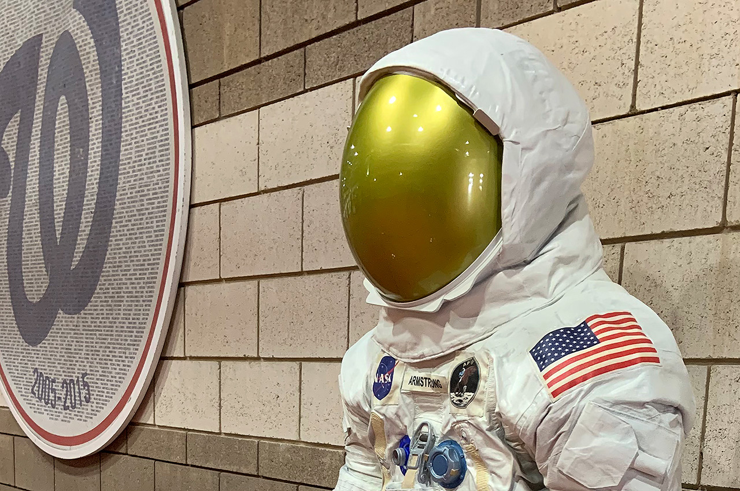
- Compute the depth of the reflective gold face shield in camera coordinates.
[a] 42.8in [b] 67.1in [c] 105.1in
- [a] 42.8in
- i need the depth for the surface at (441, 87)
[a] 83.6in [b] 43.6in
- [b] 43.6in
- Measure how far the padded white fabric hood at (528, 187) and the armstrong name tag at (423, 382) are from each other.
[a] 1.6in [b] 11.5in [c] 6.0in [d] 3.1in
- [b] 11.5in
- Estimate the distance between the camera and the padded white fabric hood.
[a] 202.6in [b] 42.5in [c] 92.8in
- [b] 42.5in
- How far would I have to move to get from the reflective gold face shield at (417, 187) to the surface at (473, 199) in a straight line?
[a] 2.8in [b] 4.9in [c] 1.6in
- [a] 2.8in
